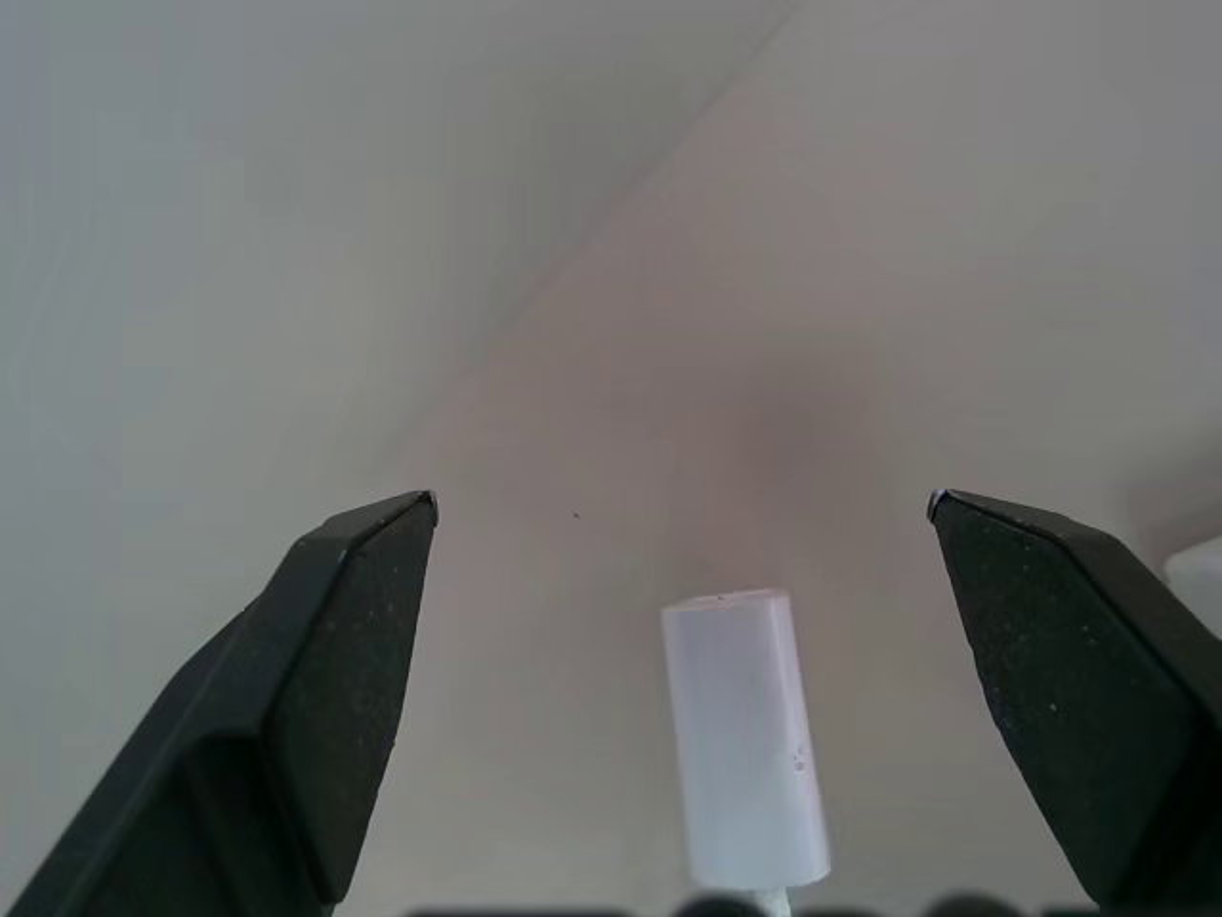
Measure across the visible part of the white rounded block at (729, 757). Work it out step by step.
Real size ≈ 2.2 cm
Endpoints: (678, 764), (811, 748)
Size in pixels = sqrt((811 - 678)^2 + (764 - 748)^2) = 134 px
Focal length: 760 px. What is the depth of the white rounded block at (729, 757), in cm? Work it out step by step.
Depth = focal length * real size / size in pixels = 760 * 2.2 / 134 = 12.5 cm
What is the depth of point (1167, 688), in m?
0.060
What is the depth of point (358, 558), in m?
0.074
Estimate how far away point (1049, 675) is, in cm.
7.6
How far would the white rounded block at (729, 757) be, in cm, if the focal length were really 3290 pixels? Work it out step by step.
Depth = focal length * real size / size in pixels = 3290 * 2.2 / 134 = 54.0 cm
